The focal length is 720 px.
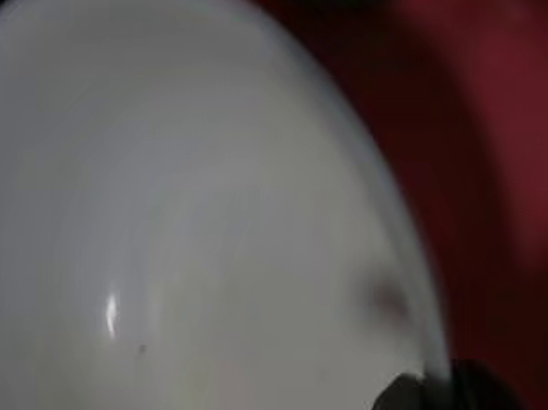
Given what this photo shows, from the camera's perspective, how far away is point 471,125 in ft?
0.56

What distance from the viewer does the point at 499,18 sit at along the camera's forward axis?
0.17m

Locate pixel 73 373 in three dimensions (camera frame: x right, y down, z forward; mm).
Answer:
(-47, 40, 175)

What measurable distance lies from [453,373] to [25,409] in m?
0.11

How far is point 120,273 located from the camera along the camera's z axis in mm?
176

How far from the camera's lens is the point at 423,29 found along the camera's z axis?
0.18 metres

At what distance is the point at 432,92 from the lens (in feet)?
0.59

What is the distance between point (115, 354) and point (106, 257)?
2.3 centimetres

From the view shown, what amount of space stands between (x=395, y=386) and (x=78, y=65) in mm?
93

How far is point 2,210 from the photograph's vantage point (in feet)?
0.55

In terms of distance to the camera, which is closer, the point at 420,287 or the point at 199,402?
the point at 420,287

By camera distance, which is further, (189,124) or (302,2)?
(302,2)

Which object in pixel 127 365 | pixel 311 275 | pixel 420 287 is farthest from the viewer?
pixel 127 365

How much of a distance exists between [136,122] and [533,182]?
86mm

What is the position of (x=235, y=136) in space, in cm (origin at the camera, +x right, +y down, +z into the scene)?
(-0.8, -1.4, 15.3)

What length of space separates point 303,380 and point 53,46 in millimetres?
80

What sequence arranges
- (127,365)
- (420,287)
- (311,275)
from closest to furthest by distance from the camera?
1. (420,287)
2. (311,275)
3. (127,365)

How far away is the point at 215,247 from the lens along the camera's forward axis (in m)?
0.16

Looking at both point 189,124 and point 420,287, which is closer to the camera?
point 420,287

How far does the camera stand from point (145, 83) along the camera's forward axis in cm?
15.3

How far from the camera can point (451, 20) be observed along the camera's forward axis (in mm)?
179

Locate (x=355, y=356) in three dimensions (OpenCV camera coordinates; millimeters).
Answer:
(16, 30, 139)
